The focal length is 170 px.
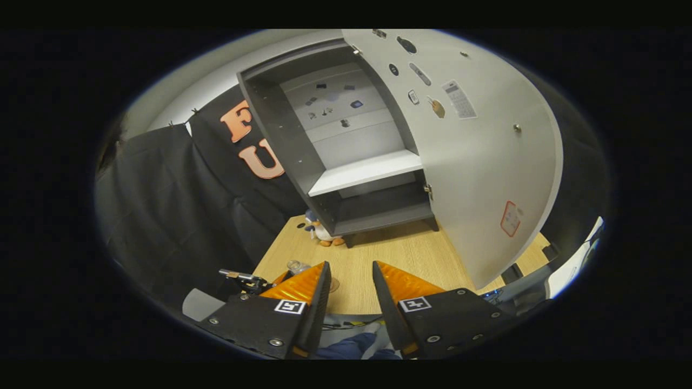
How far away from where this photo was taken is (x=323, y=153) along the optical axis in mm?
782

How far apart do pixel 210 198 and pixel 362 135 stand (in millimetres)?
958

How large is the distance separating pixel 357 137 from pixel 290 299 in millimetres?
789

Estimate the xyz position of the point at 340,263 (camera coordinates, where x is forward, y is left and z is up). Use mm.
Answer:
(624, 24, -257)

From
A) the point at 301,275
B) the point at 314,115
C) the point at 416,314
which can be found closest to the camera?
the point at 416,314

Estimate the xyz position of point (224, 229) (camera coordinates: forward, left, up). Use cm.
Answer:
(83.3, 80.2, -16.4)

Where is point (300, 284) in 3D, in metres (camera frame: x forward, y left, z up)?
(0.103, 0.033, -0.064)

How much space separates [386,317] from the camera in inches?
2.96

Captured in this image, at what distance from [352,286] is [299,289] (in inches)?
19.37

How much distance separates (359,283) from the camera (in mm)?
511

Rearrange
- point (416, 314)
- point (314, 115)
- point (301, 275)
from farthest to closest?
point (314, 115) → point (301, 275) → point (416, 314)

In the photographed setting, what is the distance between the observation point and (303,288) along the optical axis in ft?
0.32

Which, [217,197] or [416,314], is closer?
[416,314]

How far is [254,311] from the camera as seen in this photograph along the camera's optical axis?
0.06m

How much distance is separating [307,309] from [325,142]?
31.58 inches

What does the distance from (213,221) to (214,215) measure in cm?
4.8

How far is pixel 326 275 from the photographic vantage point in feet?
0.41

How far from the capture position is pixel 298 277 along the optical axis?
11.5 cm

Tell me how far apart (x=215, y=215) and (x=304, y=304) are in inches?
41.75

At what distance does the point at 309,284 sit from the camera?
10.5 centimetres

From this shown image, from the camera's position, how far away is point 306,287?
0.329 feet
